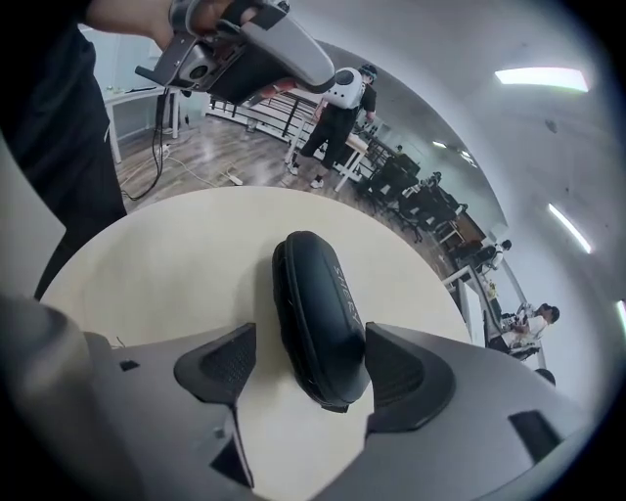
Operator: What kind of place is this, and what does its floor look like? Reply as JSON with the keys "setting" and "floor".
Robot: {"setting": "large indoor workspace or office", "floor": "greyish-brown wood-look planks"}
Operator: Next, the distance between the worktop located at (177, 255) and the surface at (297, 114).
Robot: 3.37 metres
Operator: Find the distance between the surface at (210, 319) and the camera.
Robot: 0.12 metres
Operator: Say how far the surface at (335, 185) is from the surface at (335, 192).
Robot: 0.23 metres
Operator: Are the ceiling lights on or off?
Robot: Switched on
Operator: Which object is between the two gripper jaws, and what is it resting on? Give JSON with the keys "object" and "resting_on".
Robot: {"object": "black elongated case", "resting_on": "pale round tabletop"}
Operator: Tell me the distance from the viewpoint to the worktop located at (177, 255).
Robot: 0.14 metres
